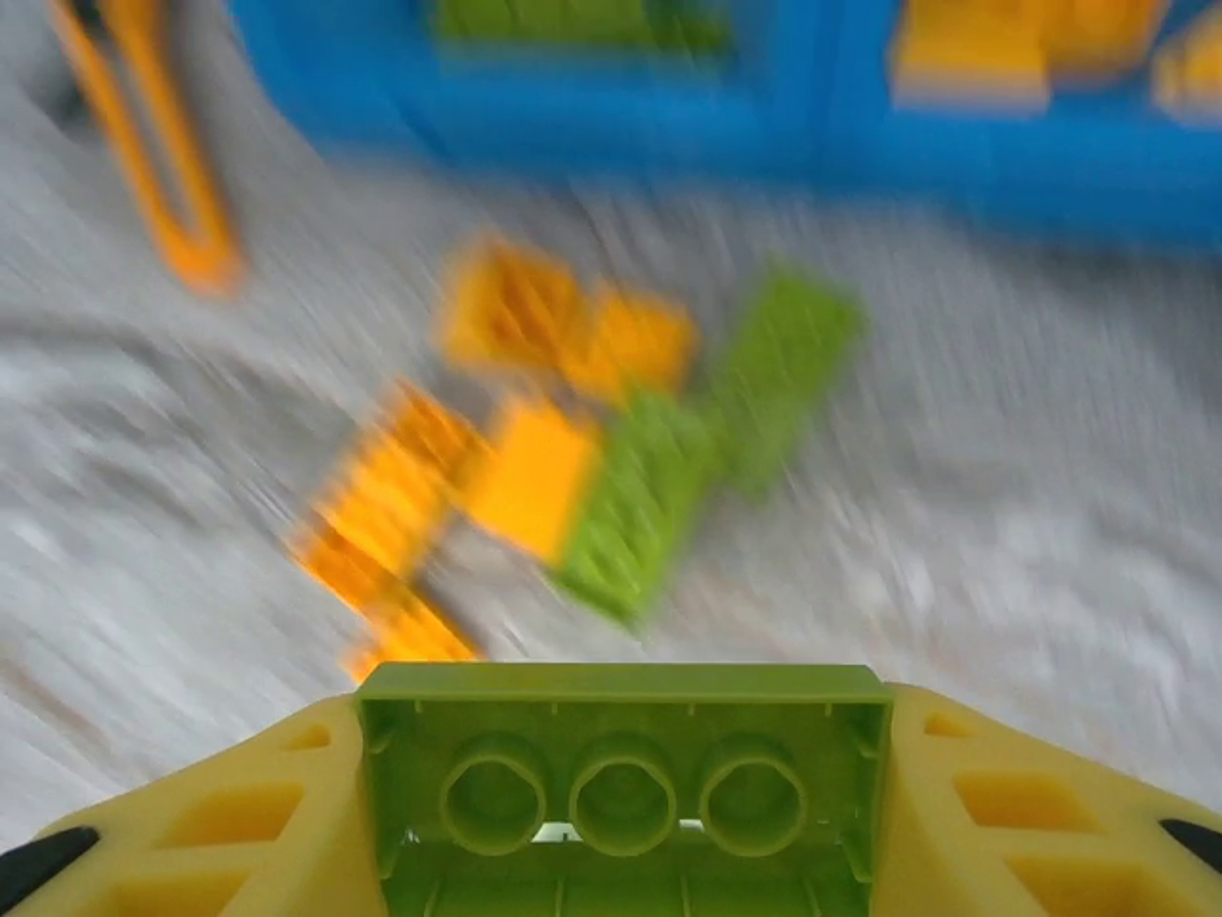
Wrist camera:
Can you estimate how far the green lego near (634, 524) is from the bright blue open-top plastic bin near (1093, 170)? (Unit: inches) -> 5.5
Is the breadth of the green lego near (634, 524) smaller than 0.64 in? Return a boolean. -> false
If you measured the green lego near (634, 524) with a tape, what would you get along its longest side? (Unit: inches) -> 2.5
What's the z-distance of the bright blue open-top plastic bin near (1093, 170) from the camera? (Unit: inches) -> 6.7
